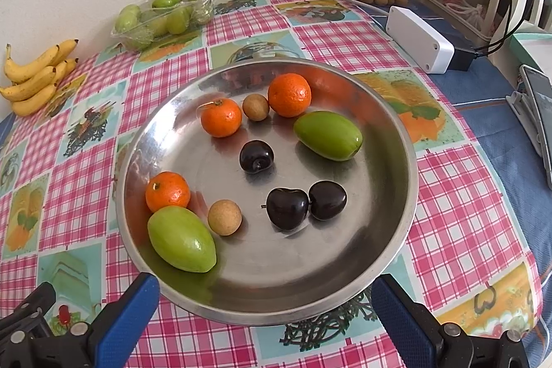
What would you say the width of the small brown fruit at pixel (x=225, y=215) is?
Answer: Around 2.4 cm
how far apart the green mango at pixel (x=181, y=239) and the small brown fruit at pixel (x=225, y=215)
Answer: Around 3.4 cm
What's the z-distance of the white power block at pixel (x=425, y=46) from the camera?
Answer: Around 22.2 cm
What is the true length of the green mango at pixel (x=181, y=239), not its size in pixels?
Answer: Around 5.3 cm
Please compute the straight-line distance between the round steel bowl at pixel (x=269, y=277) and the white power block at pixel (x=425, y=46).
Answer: Around 31.3 cm
